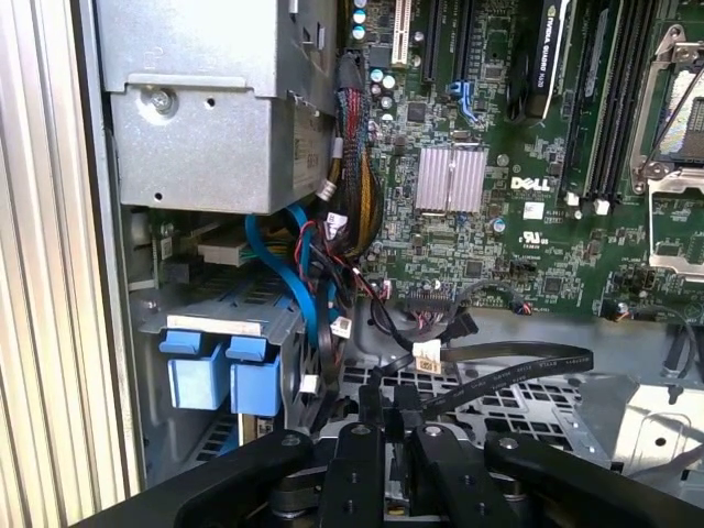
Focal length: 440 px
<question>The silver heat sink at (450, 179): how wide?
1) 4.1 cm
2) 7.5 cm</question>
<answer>1)</answer>
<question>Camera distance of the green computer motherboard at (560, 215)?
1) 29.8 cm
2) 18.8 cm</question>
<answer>1)</answer>
